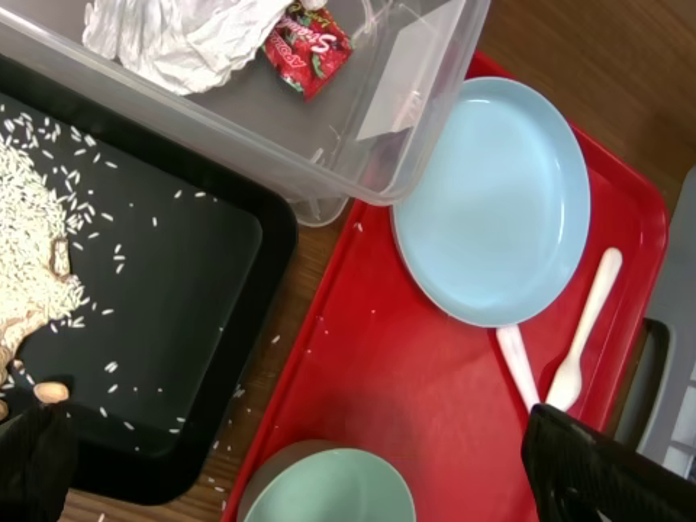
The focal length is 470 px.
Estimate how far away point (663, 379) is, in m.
0.403
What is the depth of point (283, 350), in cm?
31.8
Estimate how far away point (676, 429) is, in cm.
38.4
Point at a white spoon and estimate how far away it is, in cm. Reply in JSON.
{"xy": [567, 382], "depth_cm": 39.5}
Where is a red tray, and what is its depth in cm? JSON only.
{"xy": [396, 389], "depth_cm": 34.7}
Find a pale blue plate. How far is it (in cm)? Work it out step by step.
Location: (490, 218)
Edge pixels: (444, 309), (556, 110)
Size in pixels = sqrt((556 - 444)^2 + (309 - 110)^2) = 228 px
Actual size: about 18.2 cm
Depth = focal length * actual size / size in pixels = 470 * 18.2 / 228 = 37.5 cm
